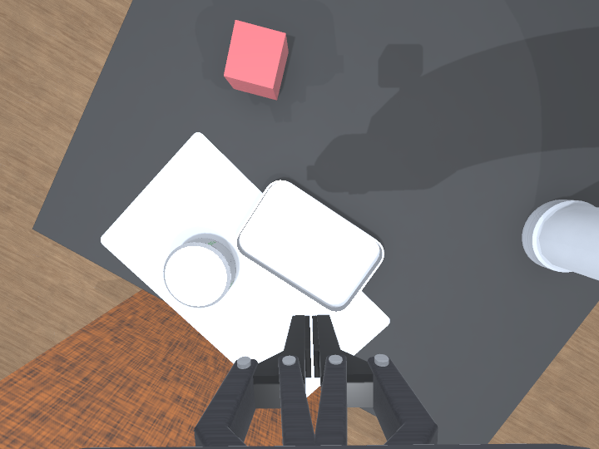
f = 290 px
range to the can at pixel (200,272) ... 14.1 in
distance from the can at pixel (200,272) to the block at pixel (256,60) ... 9.9 in
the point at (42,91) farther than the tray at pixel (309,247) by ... 26.6 in
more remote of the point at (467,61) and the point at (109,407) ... the point at (109,407)
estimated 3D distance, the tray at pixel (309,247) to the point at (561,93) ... 14.1 in
